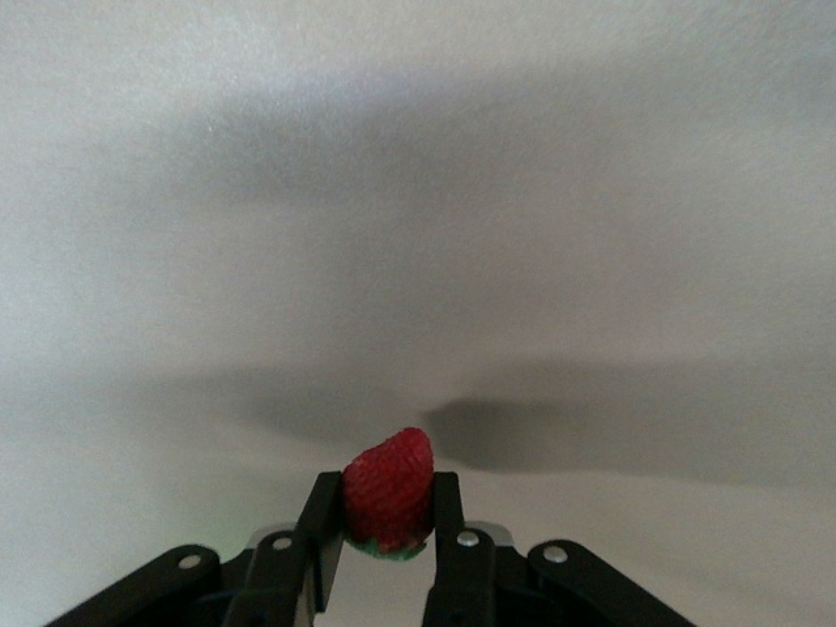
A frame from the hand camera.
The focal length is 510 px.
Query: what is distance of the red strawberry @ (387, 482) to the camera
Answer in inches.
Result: 5.6
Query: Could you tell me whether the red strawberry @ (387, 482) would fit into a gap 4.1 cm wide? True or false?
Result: True.
